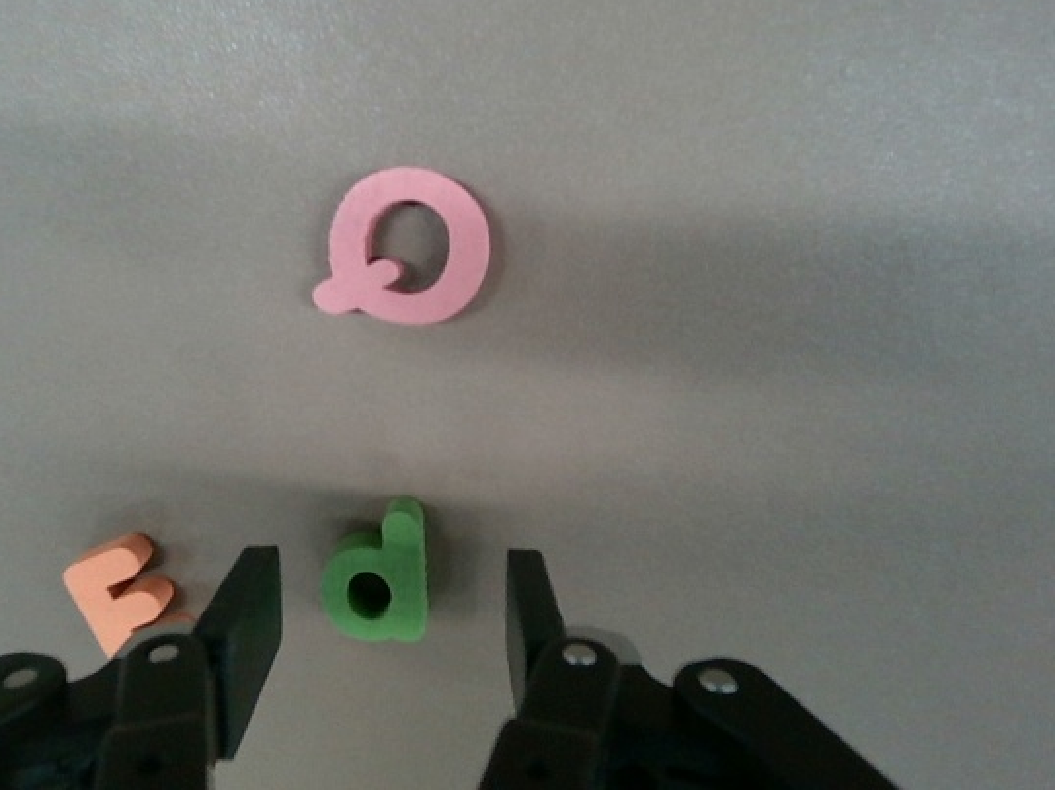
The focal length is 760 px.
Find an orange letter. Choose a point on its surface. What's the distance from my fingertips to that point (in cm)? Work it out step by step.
Where the fingertips would meet: at (389, 616), depth ≈ 16.4 cm
Orange letter: at (117, 592), depth ≈ 18.2 cm
Forward = object depth - fingertip depth = 18.2 - 16.4 = 1.8 cm
Right of the fingertips ≈ -6.7 cm
Down from the fingertips ≈ 0.1 cm
Total distance = √(forward² + right² + down²) = √(1.8² + (-6.7)² + 0.1²) = 6.9 cm
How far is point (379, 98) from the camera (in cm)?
15.5
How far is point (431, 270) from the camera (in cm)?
16.1
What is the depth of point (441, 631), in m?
0.181
